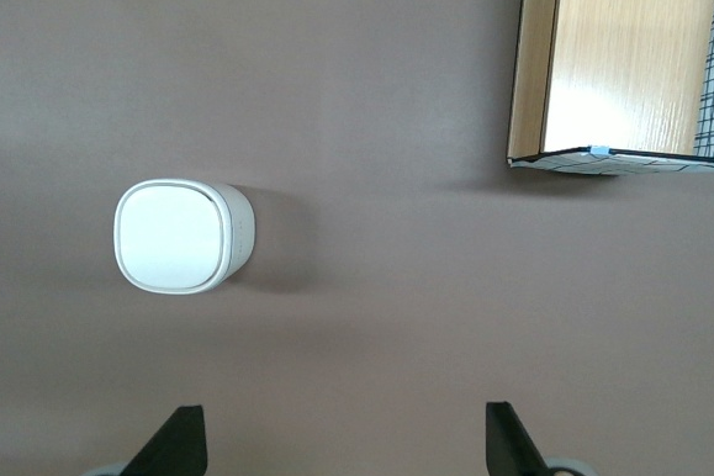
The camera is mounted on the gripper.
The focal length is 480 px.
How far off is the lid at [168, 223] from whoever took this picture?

0.524 meters

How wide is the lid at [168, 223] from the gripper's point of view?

0.122 meters

